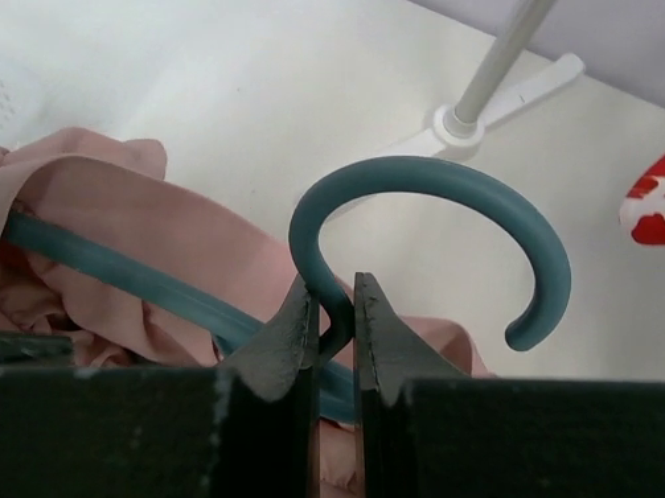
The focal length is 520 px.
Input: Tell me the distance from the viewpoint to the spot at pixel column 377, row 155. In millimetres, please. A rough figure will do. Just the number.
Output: 532
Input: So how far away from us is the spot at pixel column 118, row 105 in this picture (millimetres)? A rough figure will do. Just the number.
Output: 532
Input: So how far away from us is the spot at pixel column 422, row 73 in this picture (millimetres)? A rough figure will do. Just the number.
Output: 588
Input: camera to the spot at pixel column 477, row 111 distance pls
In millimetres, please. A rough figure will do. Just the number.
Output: 498
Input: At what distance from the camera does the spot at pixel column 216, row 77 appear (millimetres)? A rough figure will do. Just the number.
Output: 559
